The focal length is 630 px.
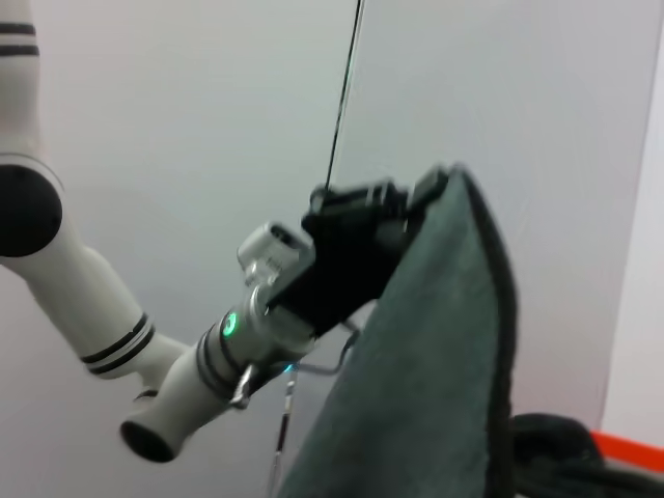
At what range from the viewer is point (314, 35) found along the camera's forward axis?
27.73 inches

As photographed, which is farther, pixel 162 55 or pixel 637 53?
pixel 637 53

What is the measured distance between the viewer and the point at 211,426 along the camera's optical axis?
0.681 meters

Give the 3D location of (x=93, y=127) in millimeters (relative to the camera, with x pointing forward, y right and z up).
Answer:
(656, -254, 129)

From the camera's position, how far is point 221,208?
2.244 ft

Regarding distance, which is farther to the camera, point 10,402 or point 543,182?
point 543,182

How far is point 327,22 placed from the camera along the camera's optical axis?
70.7 cm

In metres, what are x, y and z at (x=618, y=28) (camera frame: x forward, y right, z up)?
(0.782, 0.345, 0.275)

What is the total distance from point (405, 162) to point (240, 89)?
20.1 centimetres

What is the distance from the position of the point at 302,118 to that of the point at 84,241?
26.6 cm

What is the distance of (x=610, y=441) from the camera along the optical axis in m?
0.669

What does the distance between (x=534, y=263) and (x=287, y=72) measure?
0.365m

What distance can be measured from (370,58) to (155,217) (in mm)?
297

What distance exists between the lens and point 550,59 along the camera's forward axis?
2.490ft

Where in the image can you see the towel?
(425, 385)

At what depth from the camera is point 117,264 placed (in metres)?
0.660

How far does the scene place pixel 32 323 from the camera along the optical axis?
0.641 m
